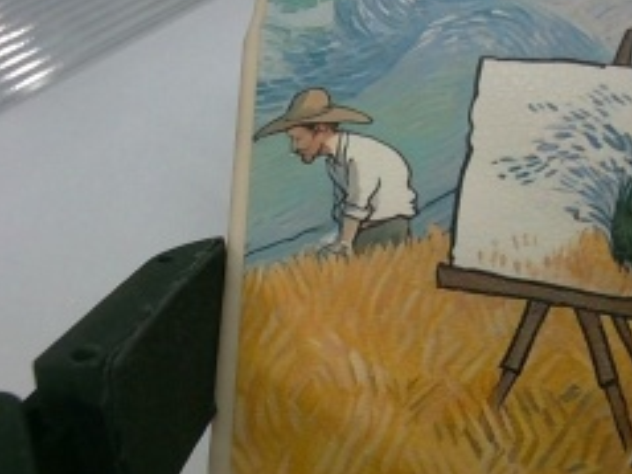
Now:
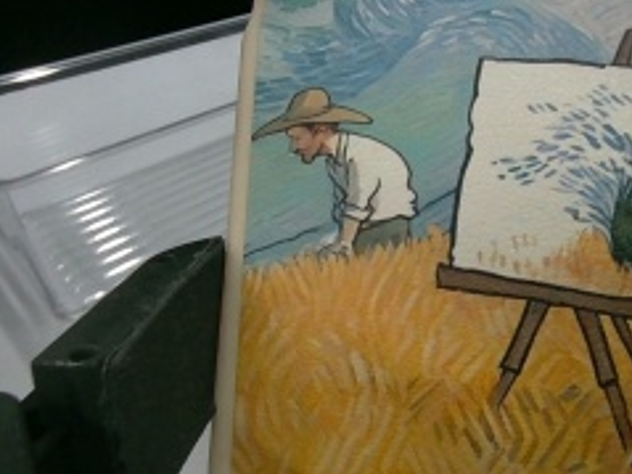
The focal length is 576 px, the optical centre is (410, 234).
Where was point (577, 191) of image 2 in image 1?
moved
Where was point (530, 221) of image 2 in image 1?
moved
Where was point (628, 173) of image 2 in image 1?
moved
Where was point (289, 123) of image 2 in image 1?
moved
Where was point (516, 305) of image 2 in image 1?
moved
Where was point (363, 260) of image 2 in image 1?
moved
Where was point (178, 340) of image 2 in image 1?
on the gripper
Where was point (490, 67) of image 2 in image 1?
moved
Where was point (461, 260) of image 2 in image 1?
moved
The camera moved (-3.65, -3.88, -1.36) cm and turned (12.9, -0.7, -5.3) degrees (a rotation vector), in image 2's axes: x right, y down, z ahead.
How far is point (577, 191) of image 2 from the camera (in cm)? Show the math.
Same point in image 1: it moved, so can't triangulate
Depth ≈ 8.4 cm
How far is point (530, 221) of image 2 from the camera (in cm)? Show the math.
Same point in image 1: it moved, so can't triangulate
Depth ≈ 8.3 cm
